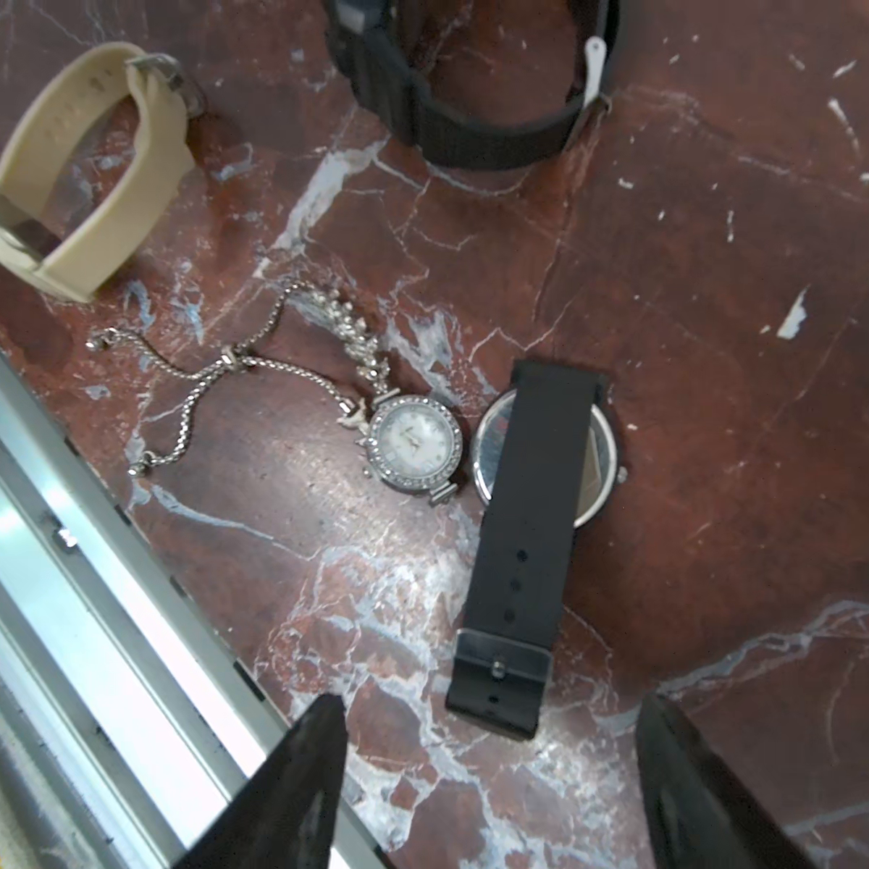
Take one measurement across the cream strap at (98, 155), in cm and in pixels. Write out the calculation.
Actual size: about 7.3 cm
Endpoints: (18, 274), (166, 56)
Size in pixels = sqrt((166 - 18)^2 + (274 - 56)^2) = 263 px
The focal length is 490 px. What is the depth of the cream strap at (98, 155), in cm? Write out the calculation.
Distance = focal length * actual size / size in pixels = 490 * 7.3 / 263 = 13.6 cm
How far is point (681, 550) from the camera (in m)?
0.133
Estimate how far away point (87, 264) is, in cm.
13.9
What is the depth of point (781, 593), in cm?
12.8
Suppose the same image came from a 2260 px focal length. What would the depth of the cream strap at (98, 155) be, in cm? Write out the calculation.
Distance = focal length * actual size / size in pixels = 2260 * 7.3 / 263 = 62.7 cm
